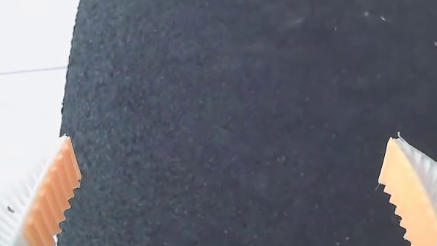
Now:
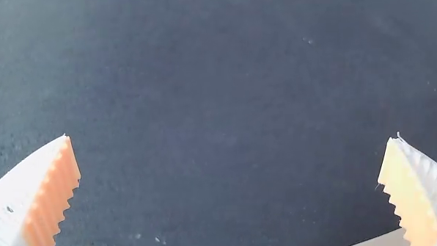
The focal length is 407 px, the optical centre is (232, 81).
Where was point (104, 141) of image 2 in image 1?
out of view
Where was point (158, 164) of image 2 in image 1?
out of view
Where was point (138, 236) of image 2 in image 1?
[365, 13]
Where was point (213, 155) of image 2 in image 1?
out of view
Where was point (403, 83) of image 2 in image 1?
out of view
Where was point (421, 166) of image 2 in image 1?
on the gripper
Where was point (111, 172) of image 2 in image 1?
out of view
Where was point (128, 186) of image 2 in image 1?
out of view
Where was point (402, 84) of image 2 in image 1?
out of view
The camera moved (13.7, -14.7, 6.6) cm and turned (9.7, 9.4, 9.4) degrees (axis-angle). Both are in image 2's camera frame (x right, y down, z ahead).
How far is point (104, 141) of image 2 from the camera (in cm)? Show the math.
Same point in image 1: out of view, so can't triangulate
Depth by eye: about 36.1 cm
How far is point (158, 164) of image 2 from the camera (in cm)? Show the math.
Same point in image 1: out of view, so can't triangulate
Depth by eye: about 34.9 cm
